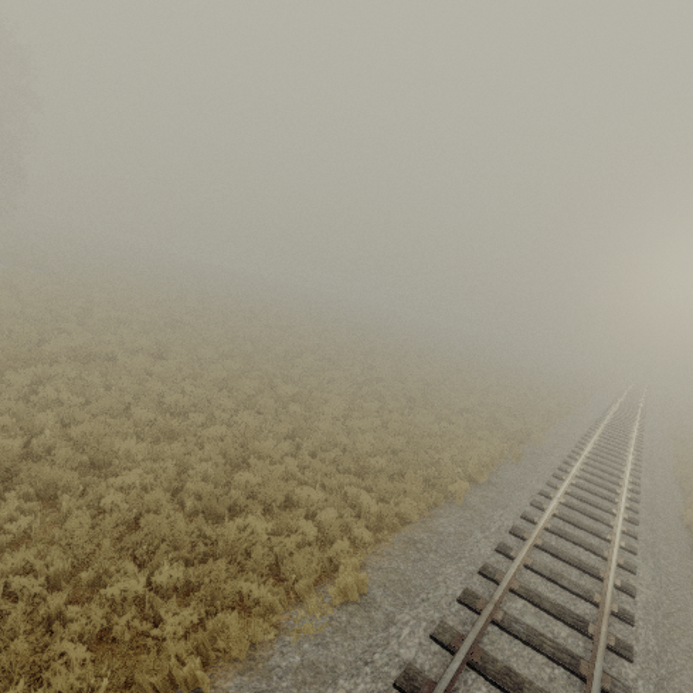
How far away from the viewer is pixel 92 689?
182 inches

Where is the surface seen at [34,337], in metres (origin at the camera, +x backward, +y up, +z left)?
(-14.99, 0.21, 10.13)

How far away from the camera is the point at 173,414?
12484 mm

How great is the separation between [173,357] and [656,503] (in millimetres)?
17517

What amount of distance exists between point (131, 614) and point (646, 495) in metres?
15.9

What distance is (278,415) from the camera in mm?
14715

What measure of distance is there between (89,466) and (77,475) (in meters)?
1.05

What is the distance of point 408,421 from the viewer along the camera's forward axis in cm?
1697

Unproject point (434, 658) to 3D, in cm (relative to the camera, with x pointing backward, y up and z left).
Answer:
(-552, -406, -114)

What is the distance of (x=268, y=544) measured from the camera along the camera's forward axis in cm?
752

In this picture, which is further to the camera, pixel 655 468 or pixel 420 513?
pixel 655 468

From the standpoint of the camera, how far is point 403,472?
37.3 ft

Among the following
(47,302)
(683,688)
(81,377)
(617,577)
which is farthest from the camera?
(47,302)

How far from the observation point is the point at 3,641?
4900 mm

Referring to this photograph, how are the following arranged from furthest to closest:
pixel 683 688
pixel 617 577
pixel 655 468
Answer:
pixel 655 468 → pixel 617 577 → pixel 683 688

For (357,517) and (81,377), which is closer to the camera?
(357,517)

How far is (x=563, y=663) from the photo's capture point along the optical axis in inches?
233

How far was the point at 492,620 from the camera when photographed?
646cm

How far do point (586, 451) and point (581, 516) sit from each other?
670 cm

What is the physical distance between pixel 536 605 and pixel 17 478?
8.95 meters

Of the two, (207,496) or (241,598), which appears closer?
(241,598)

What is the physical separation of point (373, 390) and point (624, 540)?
1039cm

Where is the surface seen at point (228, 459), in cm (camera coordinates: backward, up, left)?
(-1046, -269, 275)
